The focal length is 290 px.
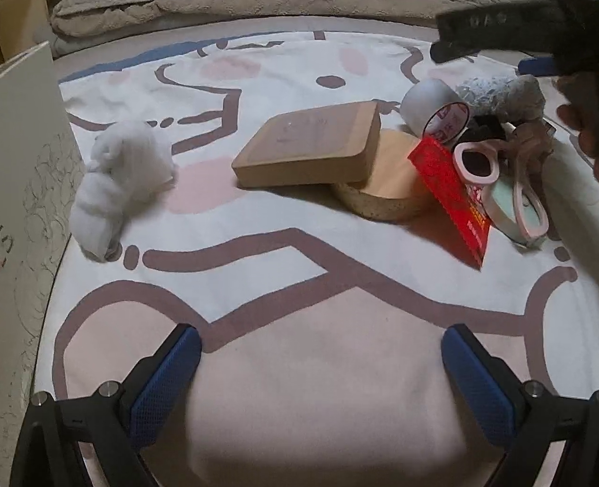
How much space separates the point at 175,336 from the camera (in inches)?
3.73

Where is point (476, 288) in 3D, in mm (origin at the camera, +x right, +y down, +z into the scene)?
(81, 21, 115)

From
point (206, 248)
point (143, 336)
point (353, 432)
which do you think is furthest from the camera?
point (206, 248)

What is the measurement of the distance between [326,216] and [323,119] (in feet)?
0.185

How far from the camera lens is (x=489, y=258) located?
124mm

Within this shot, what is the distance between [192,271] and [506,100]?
23.2 cm

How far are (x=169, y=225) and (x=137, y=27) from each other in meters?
0.634

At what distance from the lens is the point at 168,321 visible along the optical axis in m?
0.110

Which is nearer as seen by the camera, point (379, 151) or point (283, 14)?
point (379, 151)

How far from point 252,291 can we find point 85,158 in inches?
7.43

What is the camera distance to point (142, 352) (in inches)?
4.00

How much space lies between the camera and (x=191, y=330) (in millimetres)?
100

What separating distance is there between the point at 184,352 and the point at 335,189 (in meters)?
0.103

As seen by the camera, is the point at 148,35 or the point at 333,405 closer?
the point at 333,405

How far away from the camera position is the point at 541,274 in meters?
0.117

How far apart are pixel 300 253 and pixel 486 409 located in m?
0.097

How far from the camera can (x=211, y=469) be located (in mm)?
75

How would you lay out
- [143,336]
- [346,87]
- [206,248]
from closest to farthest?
[143,336] < [206,248] < [346,87]

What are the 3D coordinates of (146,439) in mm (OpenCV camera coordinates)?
(-45, 56, 61)

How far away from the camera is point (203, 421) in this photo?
0.283ft

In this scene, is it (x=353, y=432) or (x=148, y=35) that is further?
(x=148, y=35)

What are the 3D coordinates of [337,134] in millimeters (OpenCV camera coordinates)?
(18, -54, 136)

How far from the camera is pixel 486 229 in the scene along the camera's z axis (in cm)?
13.4
